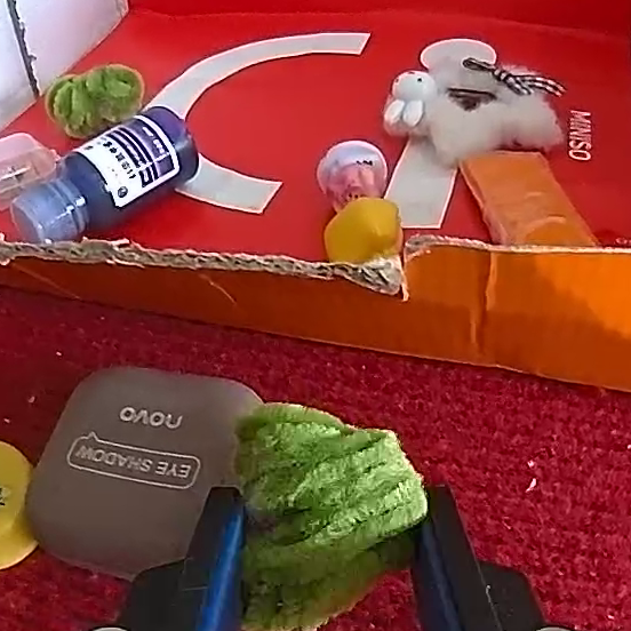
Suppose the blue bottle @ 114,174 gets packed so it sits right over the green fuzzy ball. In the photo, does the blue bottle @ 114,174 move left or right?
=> Right.
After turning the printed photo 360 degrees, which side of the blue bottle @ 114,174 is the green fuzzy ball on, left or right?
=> Right.
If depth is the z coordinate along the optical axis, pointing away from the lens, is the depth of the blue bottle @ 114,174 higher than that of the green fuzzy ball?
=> Yes.
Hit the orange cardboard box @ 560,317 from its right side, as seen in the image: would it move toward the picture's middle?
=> Yes.
